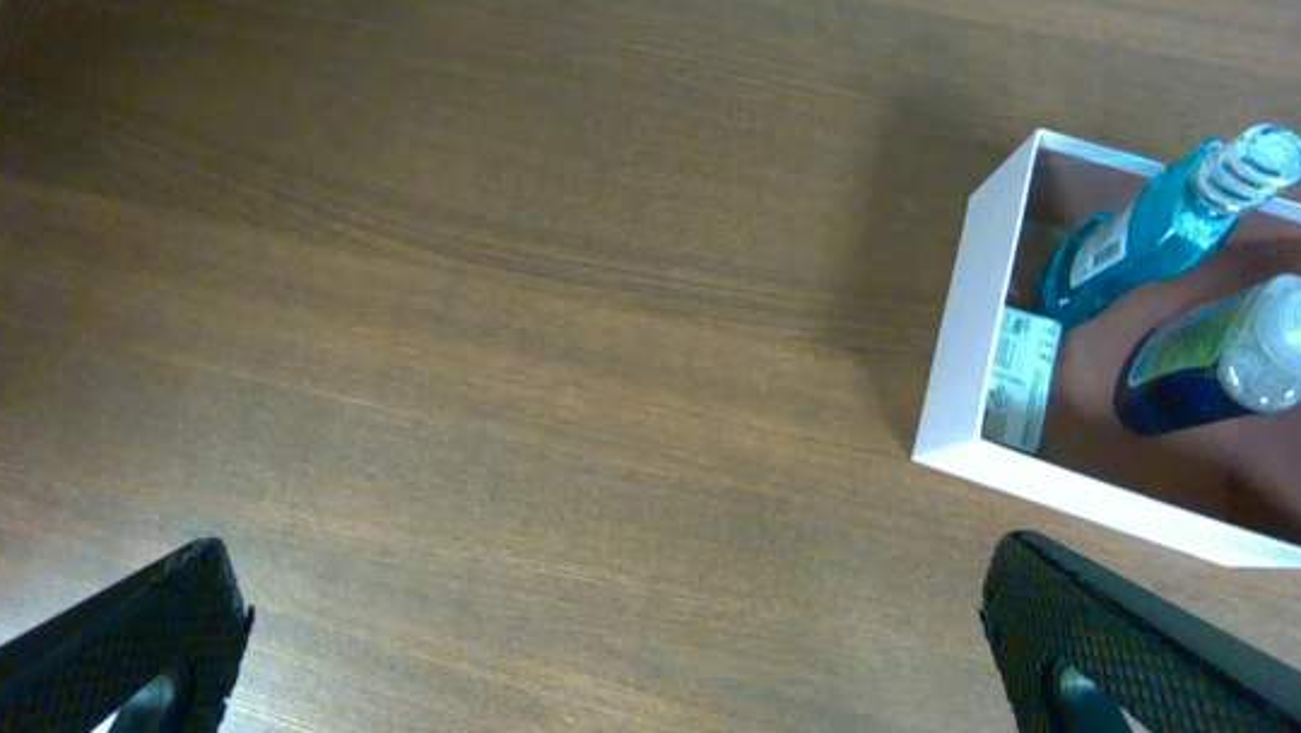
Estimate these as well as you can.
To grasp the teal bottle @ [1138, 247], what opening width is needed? ~4.5 centimetres
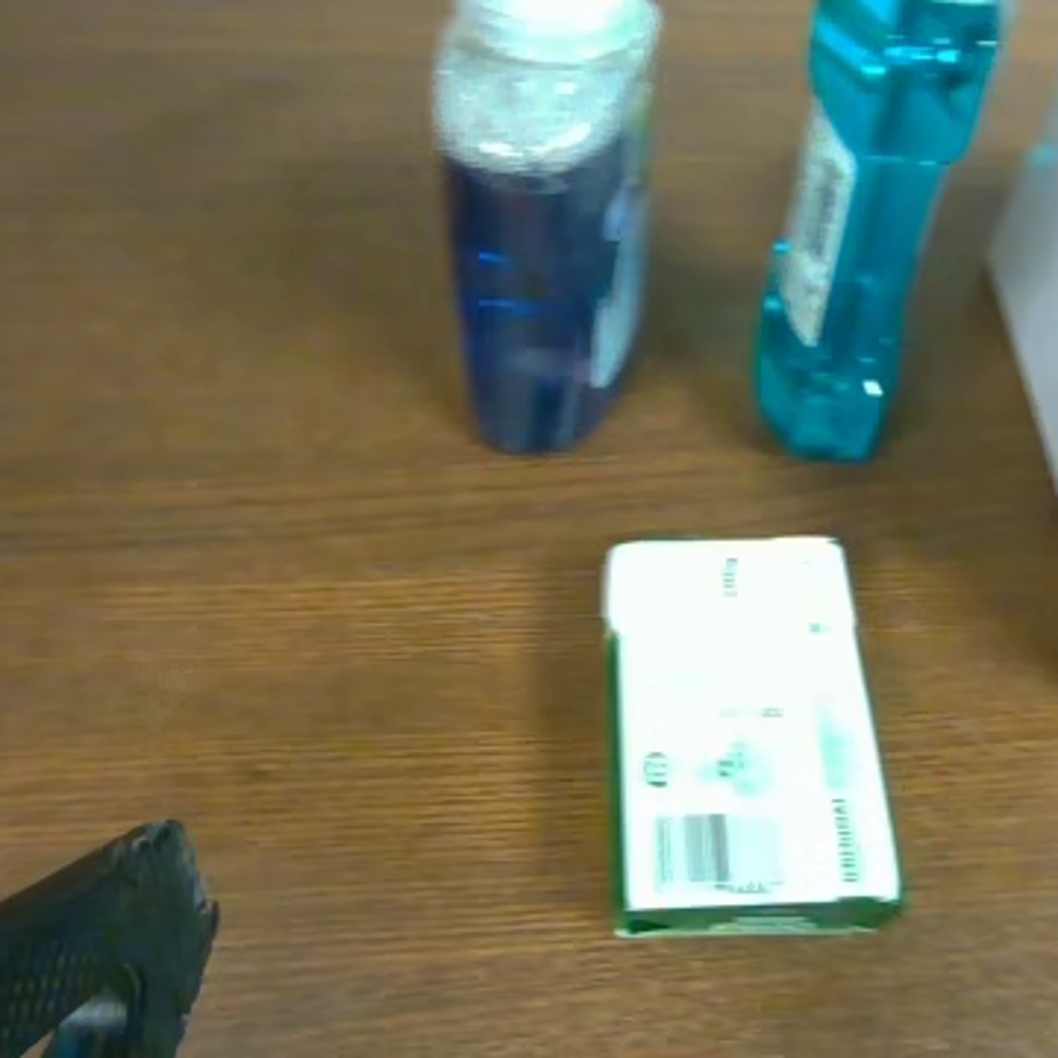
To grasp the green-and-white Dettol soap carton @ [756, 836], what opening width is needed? ~5.5 centimetres
